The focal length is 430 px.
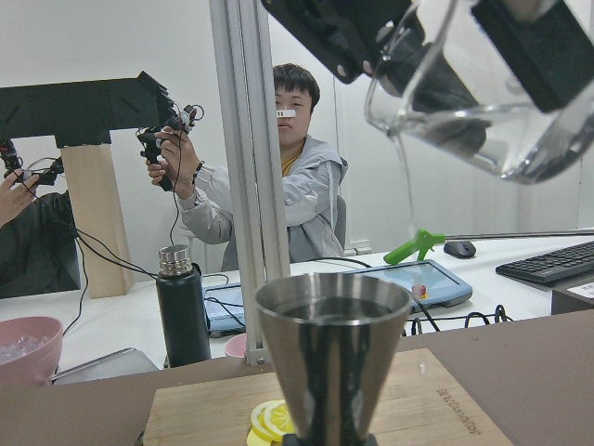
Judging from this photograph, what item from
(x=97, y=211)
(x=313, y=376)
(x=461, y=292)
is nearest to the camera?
(x=313, y=376)

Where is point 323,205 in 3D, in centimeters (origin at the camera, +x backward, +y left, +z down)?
(-129.9, -7.8, -5.9)

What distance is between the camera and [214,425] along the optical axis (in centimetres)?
42.8

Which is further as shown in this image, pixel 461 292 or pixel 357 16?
pixel 461 292

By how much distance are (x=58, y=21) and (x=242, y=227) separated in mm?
2217

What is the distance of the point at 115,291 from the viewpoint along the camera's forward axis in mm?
1141

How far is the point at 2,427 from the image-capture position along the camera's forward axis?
47.5 cm

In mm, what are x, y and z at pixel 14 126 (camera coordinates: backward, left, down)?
(-1029, 678, -236)

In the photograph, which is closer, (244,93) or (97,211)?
(244,93)

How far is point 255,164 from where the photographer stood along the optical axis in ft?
1.64

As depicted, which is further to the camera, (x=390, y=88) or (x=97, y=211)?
(x=97, y=211)

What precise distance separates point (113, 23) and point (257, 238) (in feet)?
7.04

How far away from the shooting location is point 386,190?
2.60m

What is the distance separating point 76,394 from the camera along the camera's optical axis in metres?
0.53

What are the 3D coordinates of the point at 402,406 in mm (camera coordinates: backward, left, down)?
(-434, -105, 182)

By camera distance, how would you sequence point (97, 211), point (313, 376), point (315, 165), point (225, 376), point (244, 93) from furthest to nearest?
point (315, 165) → point (97, 211) → point (225, 376) → point (244, 93) → point (313, 376)

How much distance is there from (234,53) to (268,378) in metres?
0.37

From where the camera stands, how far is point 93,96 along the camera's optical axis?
1033mm

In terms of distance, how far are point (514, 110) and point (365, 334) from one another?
100mm

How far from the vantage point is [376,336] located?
13.8cm

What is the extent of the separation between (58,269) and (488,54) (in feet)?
5.30

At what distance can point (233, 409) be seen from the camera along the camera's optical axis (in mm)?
450

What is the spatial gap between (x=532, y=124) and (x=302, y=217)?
3.638 ft
